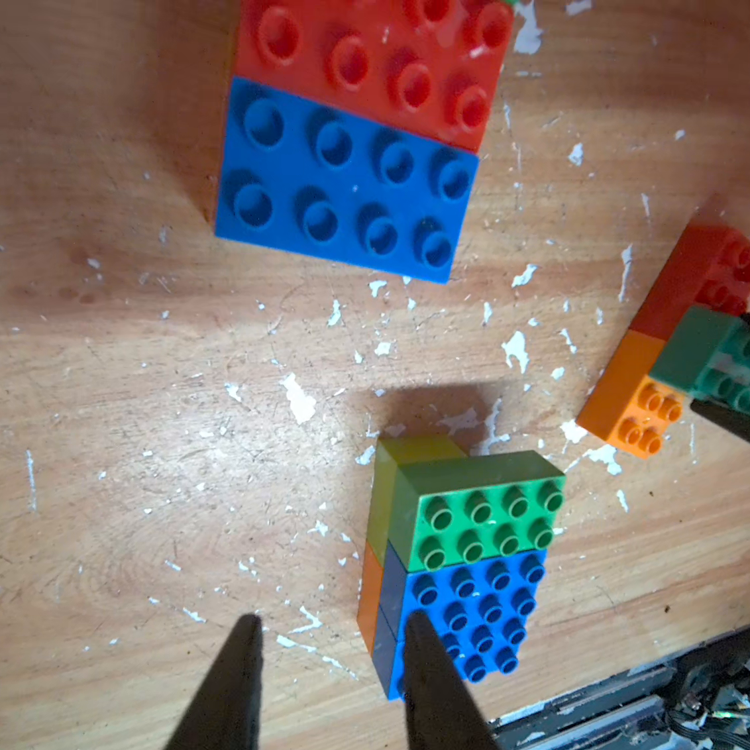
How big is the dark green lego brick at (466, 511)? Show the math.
True span: about 6.6 cm
Edge pixels: (391, 519), (562, 501)
Span in the image = sqrt((562 - 391)^2 + (519 - 501)^2) = 172 px
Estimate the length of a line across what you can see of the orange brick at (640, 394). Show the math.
True span: about 4.1 cm
Edge pixels: (603, 374), (680, 417)
Span in the image = sqrt((680 - 603)^2 + (417 - 374)^2) = 88 px
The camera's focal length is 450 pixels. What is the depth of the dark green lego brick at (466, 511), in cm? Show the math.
Distance from the camera = focal length * true span / span in the image = 450 * 6.6 / 172 = 17.3 cm
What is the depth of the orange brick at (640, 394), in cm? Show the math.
Distance from the camera = focal length * true span / span in the image = 450 * 4.1 / 88 = 21.0 cm
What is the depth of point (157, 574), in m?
0.177
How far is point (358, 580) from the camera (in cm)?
21.1
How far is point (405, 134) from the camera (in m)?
0.109
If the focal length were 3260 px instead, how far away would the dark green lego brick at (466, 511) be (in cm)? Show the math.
Distance from the camera = focal length * true span / span in the image = 3260 * 6.6 / 172 = 125.1 cm
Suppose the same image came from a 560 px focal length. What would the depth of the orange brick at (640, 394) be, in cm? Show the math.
Distance from the camera = focal length * true span / span in the image = 560 * 4.1 / 88 = 26.1 cm
